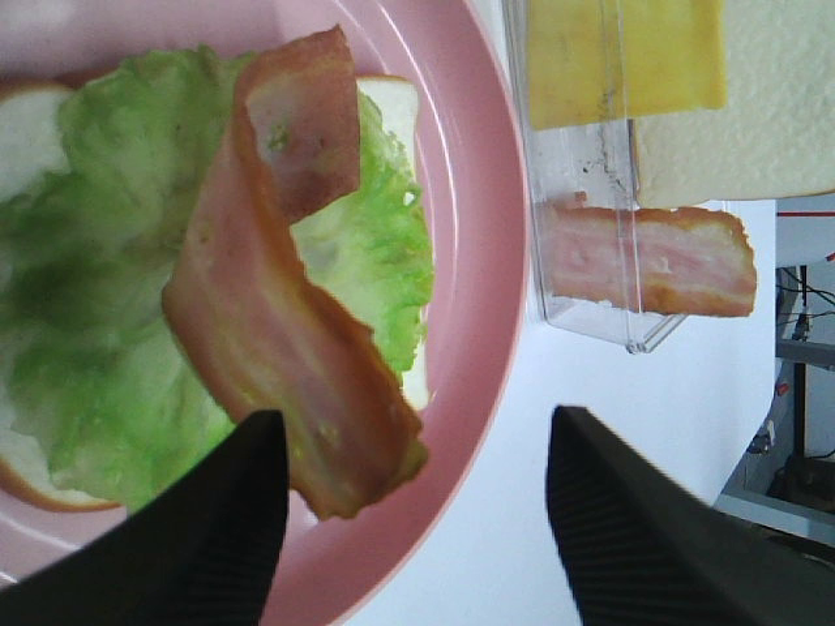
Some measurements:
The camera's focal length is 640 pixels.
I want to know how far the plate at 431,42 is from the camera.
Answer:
About 20.8 cm from the camera.
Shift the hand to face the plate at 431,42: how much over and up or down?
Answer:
0.7 cm right and 7.2 cm up to line up with the plate at 431,42.
